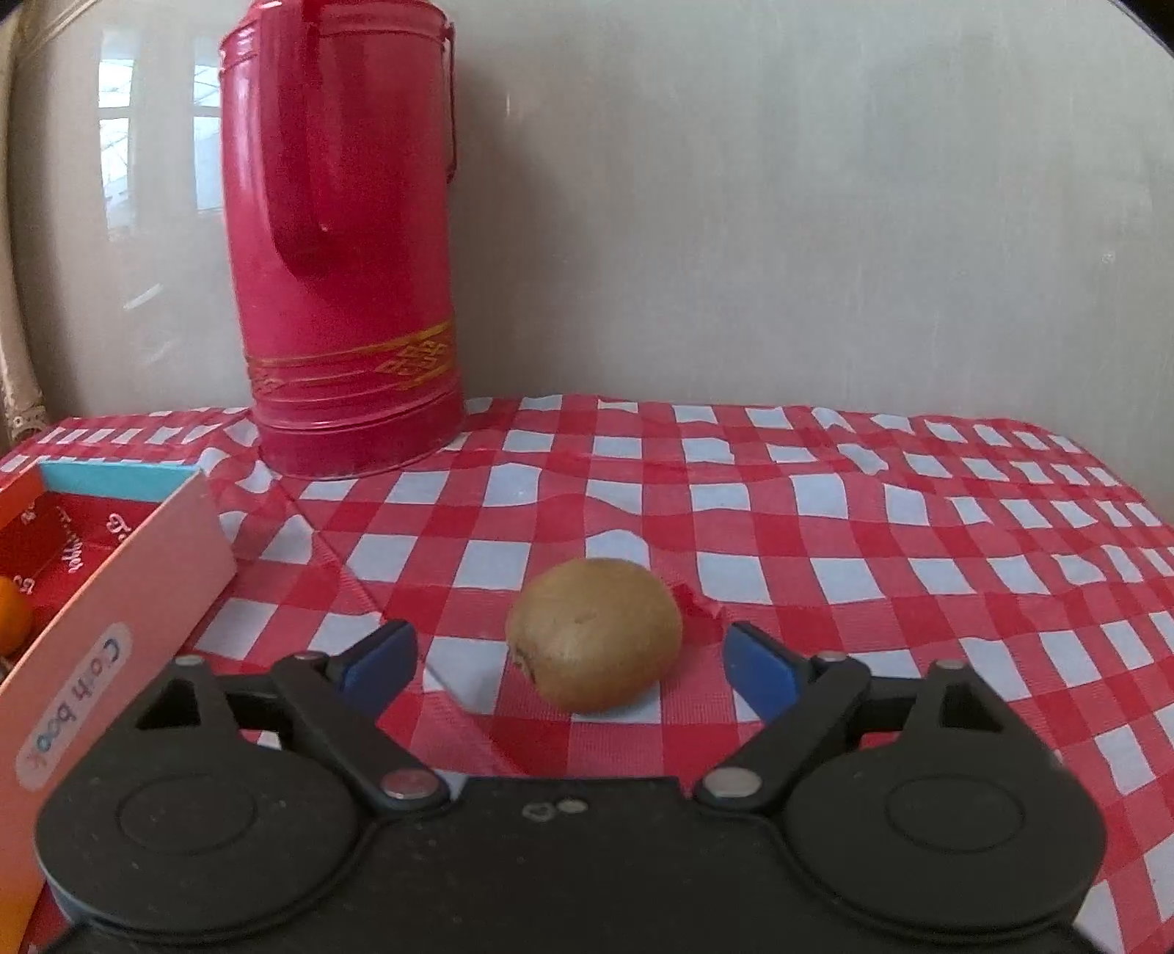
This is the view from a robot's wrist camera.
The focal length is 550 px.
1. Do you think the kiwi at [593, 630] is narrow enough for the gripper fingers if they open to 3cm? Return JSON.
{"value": false}
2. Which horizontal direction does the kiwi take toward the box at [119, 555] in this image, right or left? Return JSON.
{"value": "left"}
